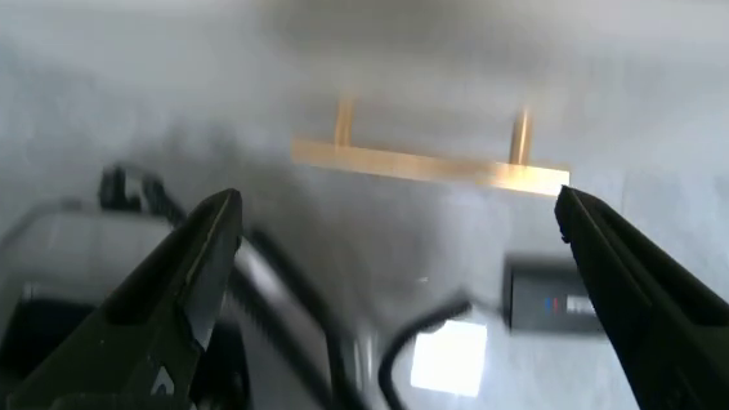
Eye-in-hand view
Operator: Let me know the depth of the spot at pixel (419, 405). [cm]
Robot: Its depth is about 74 centimetres.
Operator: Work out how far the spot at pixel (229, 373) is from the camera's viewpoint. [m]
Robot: 0.47 metres or so.
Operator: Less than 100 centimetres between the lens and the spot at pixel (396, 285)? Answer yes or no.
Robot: Yes.
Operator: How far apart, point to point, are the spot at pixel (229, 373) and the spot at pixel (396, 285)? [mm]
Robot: Around 321 millimetres.
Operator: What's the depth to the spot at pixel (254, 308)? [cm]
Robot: Looks like 46 centimetres.
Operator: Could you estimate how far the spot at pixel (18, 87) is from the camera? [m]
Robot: Approximately 0.80 metres.
